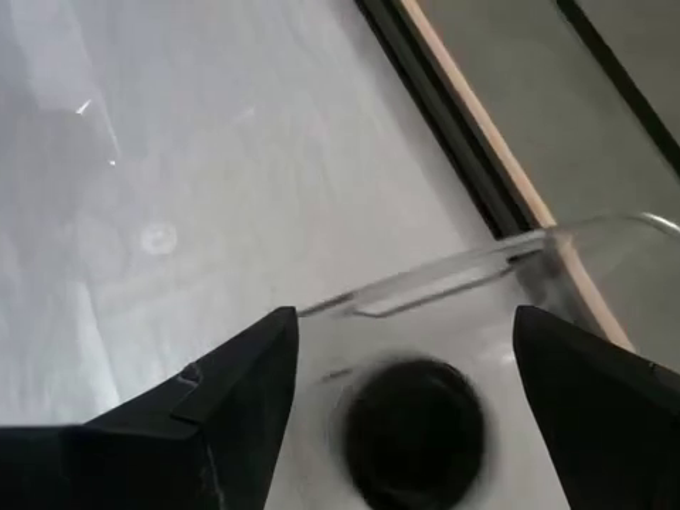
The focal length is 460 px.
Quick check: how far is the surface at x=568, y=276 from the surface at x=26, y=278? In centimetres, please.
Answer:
30.0 cm
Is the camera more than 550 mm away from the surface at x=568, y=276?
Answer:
no
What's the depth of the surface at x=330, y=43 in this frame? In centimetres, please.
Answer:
31.4 cm
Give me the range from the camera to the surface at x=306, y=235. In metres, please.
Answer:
0.272 m
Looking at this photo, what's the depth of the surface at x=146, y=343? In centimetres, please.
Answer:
24.7 cm
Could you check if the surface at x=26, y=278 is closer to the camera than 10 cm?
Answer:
no
